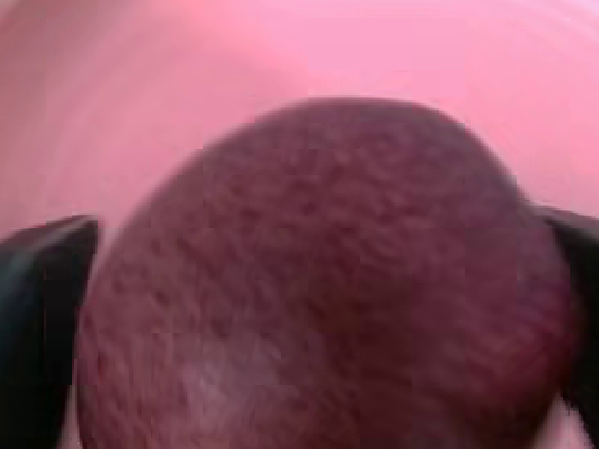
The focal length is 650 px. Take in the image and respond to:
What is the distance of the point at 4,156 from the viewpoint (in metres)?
0.118

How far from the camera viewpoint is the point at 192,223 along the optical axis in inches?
2.78

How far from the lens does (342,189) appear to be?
0.069 meters

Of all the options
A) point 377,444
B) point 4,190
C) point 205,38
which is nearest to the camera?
point 377,444

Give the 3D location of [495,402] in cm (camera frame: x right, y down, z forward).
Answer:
(2.0, 1.8, 6.7)

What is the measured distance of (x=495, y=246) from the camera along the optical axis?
0.071 m

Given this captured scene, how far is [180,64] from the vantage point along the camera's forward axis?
0.471ft

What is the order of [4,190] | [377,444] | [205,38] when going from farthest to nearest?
[205,38] > [4,190] > [377,444]

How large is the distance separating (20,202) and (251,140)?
63 mm

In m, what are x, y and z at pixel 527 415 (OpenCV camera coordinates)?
(0.024, 0.020, 0.070)

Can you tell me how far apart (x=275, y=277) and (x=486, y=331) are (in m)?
0.022

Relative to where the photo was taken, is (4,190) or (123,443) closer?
(123,443)

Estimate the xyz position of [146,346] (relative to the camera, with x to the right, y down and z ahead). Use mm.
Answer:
(-16, 13, 66)

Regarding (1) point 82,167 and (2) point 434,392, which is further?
(1) point 82,167

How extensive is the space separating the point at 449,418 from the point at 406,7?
0.435ft

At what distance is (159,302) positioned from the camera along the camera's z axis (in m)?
0.067

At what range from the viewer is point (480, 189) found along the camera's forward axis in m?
0.073

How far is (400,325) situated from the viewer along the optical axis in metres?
0.065

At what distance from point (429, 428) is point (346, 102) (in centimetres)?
3.9

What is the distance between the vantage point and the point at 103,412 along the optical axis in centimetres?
6.6

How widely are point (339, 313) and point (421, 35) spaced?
0.124 metres

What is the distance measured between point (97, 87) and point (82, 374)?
3.12 inches

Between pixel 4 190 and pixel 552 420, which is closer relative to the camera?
pixel 552 420
